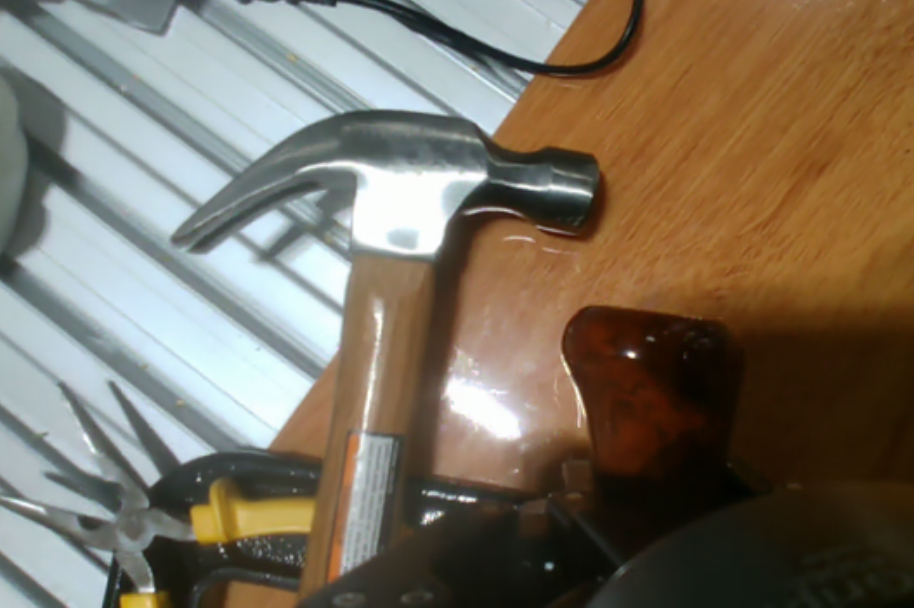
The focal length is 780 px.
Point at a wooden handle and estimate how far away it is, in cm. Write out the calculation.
Pixel: (389, 302)
Opposite edges: (331, 424), (406, 436)
Apparent size = √((406 - 331)² + (436 - 424)²) = 76 px
True size ≈ 2.6 cm
Distance = focal length × true size / apparent size = 780 × 2.6 / 76 = 26.7 cm
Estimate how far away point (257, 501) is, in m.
0.284
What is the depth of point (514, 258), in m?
0.303
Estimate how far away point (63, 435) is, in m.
0.315
